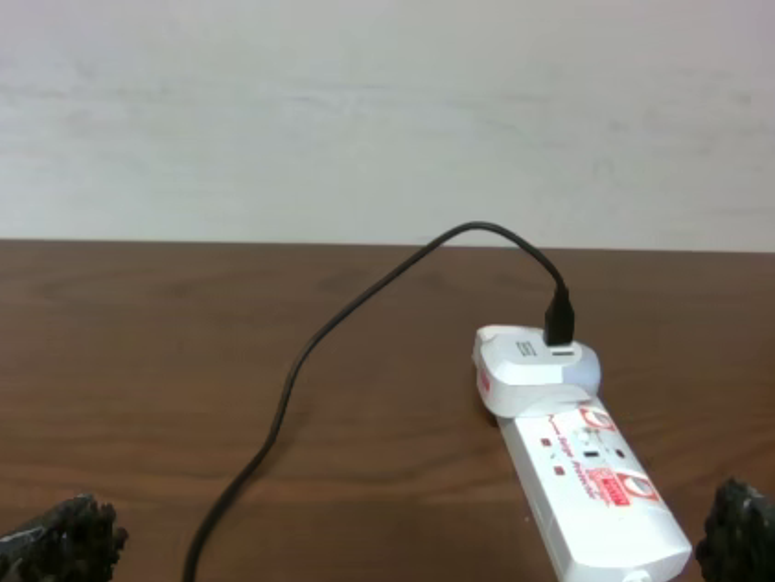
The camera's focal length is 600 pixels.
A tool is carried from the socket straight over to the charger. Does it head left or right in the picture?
left

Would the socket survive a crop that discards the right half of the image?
no

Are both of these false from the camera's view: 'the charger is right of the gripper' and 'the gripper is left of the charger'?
yes

